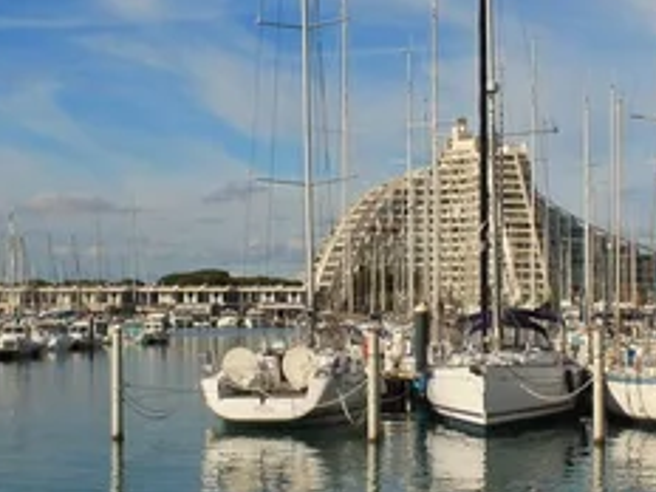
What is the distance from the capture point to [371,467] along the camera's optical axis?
31719 millimetres

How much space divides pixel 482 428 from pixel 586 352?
13.7m

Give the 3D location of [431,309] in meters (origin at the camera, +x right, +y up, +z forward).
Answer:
(4.13, -2.55, 56.99)

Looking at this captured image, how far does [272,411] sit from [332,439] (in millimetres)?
2008

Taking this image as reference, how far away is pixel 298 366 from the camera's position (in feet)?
128

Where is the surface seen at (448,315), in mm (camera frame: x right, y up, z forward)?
(5404, -3119, 64030)

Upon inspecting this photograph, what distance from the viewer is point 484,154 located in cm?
4193

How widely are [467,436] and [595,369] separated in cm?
427

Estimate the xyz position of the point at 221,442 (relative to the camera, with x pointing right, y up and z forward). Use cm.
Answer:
(-281, -521, 3778)

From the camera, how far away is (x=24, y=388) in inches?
2663

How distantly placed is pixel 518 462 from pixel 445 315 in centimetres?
3025

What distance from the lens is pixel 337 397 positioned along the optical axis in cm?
3874

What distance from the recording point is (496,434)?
3791 centimetres

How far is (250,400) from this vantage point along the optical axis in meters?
38.7

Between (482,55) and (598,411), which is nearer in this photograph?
(598,411)

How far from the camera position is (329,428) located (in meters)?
39.0

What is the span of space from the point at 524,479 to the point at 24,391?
131 feet

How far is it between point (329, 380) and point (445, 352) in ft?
35.2

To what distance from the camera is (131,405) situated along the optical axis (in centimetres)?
5433
